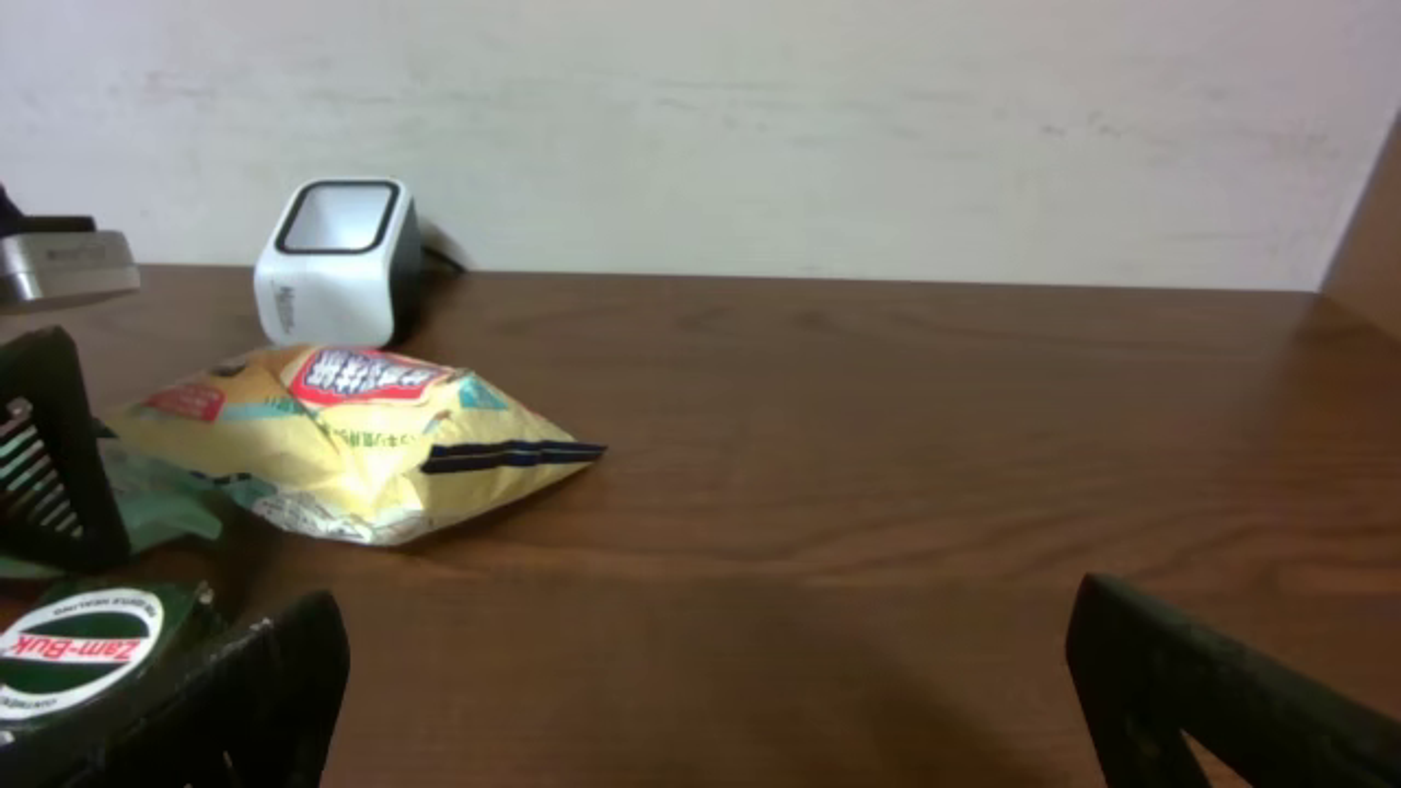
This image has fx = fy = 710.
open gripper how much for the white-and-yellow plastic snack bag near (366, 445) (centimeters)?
Approximately 9.4 cm.
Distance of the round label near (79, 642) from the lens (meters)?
Around 0.257 m.
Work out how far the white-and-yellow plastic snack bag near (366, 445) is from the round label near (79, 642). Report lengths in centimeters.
About 12.1 cm apart.
